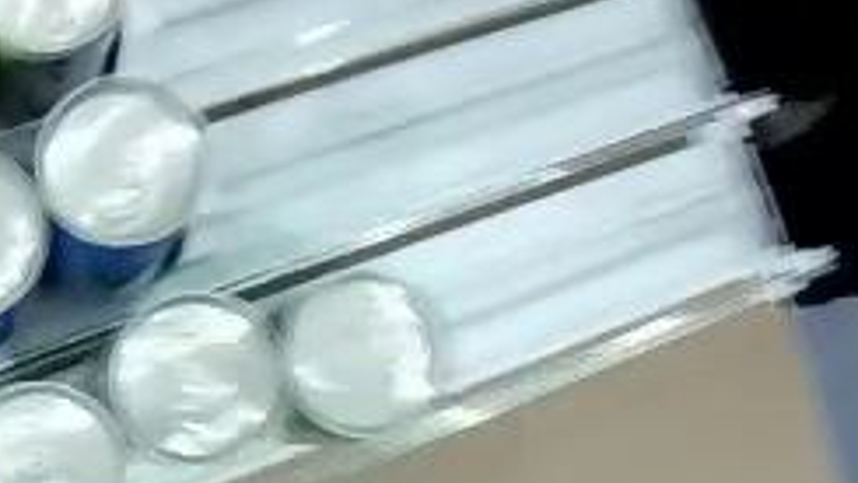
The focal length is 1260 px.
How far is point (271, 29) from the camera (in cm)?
51.9
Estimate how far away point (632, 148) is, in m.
0.555
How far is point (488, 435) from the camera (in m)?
0.528
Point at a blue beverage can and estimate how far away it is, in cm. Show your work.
Position in the image: (120, 141)
Endpoints: (41, 177), (194, 192)
Apparent size = sqrt((194 - 41)^2 + (192 - 177)^2) = 154 px
Real size: about 4.5 cm
Distance from the camera = focal length * real size / apparent size = 1260 * 4.5 / 154 = 36.8 cm
